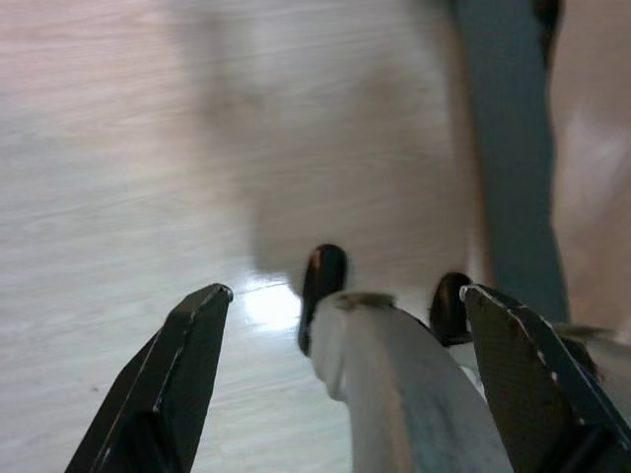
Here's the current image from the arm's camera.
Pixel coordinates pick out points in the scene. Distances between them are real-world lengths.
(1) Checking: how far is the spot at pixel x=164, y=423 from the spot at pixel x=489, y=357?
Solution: about 7 cm
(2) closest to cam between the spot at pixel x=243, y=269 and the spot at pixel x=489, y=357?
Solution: the spot at pixel x=489, y=357
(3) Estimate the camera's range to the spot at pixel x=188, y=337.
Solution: about 8 cm
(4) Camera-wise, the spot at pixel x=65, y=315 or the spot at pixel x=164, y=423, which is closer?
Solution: the spot at pixel x=164, y=423
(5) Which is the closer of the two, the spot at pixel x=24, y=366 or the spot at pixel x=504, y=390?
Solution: the spot at pixel x=504, y=390
